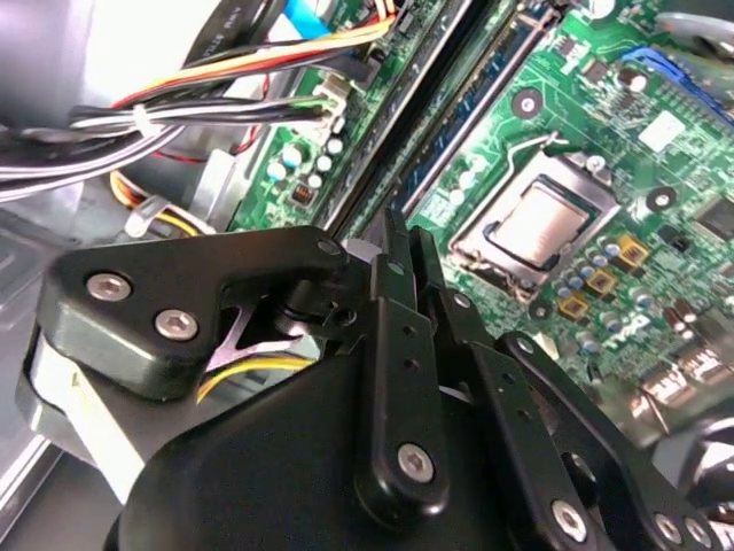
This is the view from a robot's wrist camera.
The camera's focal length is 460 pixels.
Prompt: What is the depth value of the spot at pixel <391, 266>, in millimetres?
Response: 127 mm

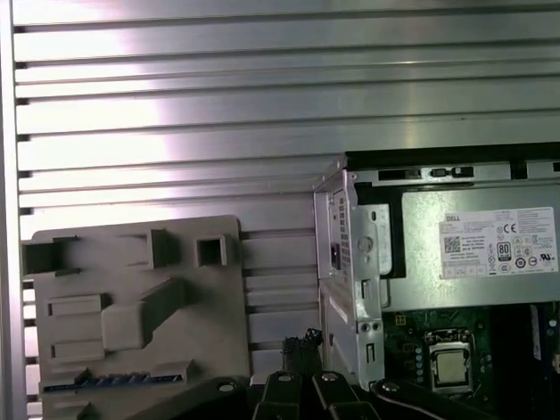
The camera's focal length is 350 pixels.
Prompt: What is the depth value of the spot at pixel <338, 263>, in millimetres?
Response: 329 mm

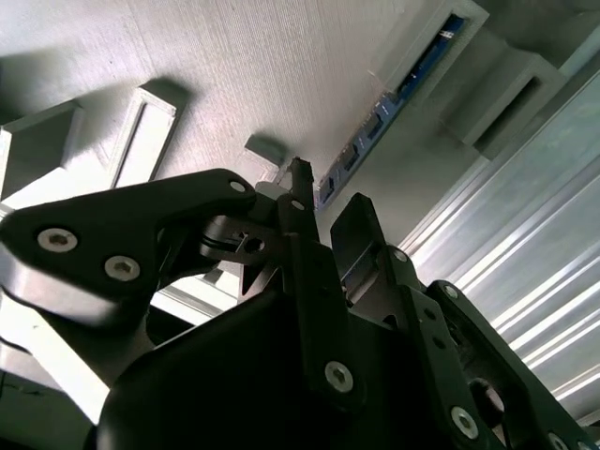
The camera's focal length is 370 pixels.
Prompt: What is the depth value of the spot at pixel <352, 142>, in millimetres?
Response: 156 mm

